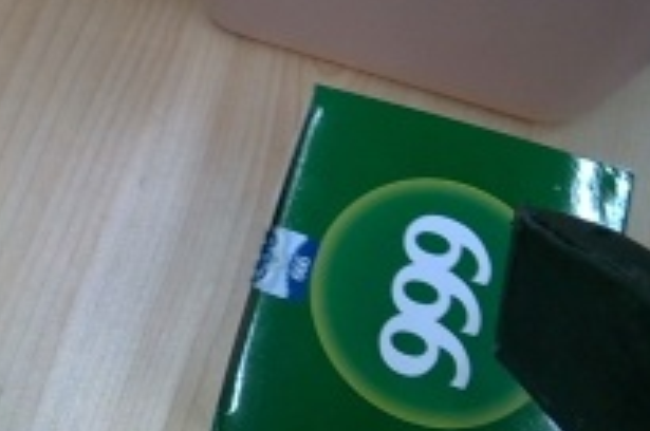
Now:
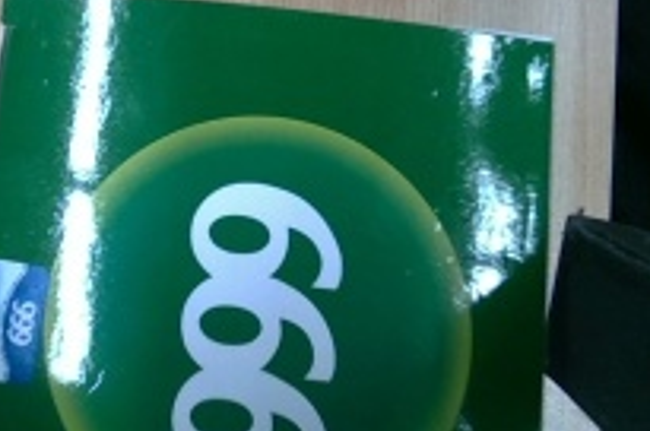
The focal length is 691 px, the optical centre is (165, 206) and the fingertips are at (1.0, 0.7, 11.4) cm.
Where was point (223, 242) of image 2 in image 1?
[422, 246]
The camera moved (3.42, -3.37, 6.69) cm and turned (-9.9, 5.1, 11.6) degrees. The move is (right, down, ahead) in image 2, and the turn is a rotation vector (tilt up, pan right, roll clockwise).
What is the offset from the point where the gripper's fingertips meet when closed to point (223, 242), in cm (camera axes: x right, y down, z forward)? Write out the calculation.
Same point in image 1: (422, 246)
Lens distortion: small
With the camera's turn undone = (422, 246) rotated by (9.9, -5.1, -11.6) degrees = (347, 82)
Disparity in y = 82 - 242 = -160 px
Pixels from centre = 82 - 206 = -124 px
Depth = (focal length * move down - pixels from centre * move ahead) / disparity = (691 * (-3.37) - (-124) * 6.69) / (-160) = (-2328.67 - (-829.56)) / (-160) = -1499.11 / (-160) = 9.4 cm
Right of the camera = (x - centre x) * depth / focal length = (223 - 165) * 9.4 / 691 = 0.8 cm
Down from the camera = (y - centre y) * depth / focal length = (242 - 206) * 9.4 / 691 = 0.5 cm
From the fingertips = (right, down, depth) - fingertips = (0.8, 0.5, 9.4) - (1.0, 0.7, 11.4) = (-0.2, -0.2, -2.0) cm
Between the fingers? yes
